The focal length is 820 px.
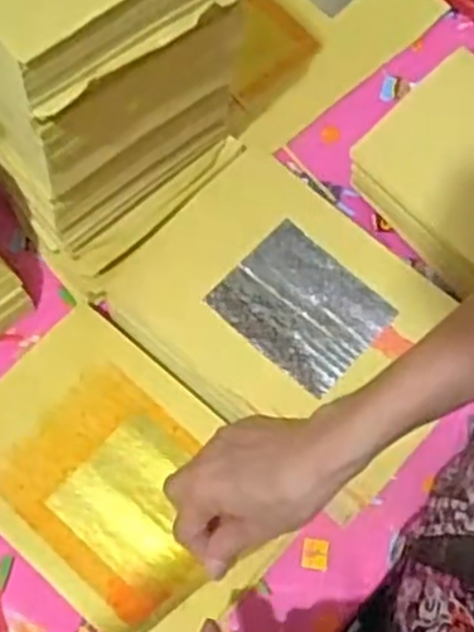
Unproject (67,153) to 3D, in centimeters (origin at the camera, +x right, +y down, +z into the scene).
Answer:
(-10.6, -10.2, 51.7)

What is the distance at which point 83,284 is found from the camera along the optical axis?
644 mm

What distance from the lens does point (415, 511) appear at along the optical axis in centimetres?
59.5

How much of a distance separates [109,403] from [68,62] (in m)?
0.254

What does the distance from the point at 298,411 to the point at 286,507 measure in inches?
3.55

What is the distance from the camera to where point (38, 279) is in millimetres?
656

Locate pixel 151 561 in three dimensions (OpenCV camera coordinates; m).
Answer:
(-0.058, 0.166, 0.553)

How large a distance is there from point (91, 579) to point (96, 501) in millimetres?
53

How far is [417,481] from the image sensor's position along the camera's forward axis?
60.9 centimetres

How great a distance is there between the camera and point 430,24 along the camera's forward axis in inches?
29.44

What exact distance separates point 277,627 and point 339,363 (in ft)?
0.614

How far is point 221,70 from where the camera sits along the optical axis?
0.567m

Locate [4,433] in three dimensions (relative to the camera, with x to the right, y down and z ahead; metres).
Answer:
(-0.166, 0.084, 0.587)

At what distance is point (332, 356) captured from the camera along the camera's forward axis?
1.850ft

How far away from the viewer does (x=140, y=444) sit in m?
0.591

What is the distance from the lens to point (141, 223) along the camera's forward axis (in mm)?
638
